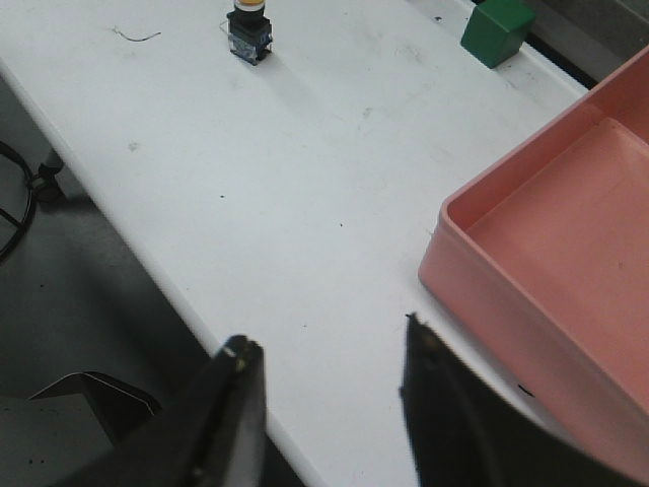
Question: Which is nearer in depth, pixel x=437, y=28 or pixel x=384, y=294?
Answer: Pixel x=384, y=294 is the nearer one.

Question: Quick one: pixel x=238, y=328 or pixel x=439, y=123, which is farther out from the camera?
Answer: Pixel x=439, y=123, I'd say.

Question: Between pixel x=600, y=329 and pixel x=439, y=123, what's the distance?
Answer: approx 23.7 cm

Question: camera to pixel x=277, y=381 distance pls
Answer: Its depth is about 36.6 cm.

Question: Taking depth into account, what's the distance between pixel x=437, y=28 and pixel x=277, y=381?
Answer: About 43.0 cm, straight-line.

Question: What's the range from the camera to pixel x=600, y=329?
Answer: About 40.9 cm.

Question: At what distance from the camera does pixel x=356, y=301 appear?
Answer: Maybe 40.3 cm.

